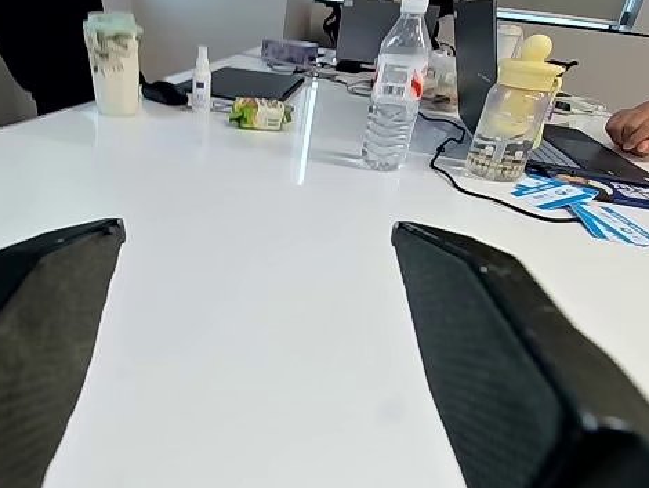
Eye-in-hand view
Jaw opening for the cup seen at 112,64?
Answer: ~0.07 m
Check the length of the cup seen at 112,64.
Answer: ~0.16 m
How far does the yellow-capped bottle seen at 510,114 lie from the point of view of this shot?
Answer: ~0.56 m
